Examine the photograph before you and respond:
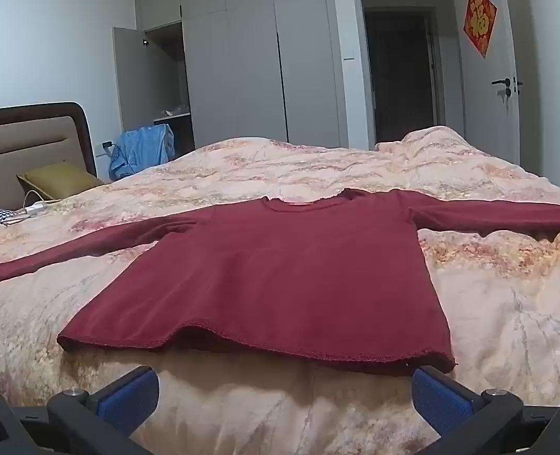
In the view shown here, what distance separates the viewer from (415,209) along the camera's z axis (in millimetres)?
607

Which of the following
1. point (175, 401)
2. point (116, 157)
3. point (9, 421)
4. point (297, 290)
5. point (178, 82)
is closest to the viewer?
point (9, 421)

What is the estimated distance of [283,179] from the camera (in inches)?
46.16

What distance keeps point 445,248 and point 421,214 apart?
0.116 metres

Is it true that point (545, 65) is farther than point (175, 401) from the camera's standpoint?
Yes

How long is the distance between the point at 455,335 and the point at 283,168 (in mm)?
1176

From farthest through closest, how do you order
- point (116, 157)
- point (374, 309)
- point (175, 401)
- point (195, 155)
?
1. point (116, 157)
2. point (195, 155)
3. point (374, 309)
4. point (175, 401)

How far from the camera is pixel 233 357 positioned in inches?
12.11

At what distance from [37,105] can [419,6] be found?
3823 millimetres

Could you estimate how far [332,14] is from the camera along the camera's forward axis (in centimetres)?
285.6

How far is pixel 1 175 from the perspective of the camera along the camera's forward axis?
160.8 cm

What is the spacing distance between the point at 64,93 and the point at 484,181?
2.632 metres

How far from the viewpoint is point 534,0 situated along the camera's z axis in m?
1.989

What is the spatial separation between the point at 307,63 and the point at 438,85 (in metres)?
1.958

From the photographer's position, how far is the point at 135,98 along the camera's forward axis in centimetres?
319.0

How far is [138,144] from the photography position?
289.5 centimetres

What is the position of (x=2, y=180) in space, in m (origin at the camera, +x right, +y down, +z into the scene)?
(-1.389, -0.282, 1.618)

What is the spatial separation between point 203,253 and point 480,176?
0.654 m

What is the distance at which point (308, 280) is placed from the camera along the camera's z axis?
1.321 ft

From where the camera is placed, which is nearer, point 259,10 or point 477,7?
point 477,7

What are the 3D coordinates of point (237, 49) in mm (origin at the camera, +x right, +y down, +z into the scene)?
(-358, -1511, 3066)

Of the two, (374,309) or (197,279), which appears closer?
(374,309)

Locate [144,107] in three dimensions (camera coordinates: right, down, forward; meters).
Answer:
(-1.224, -1.114, 3.333)
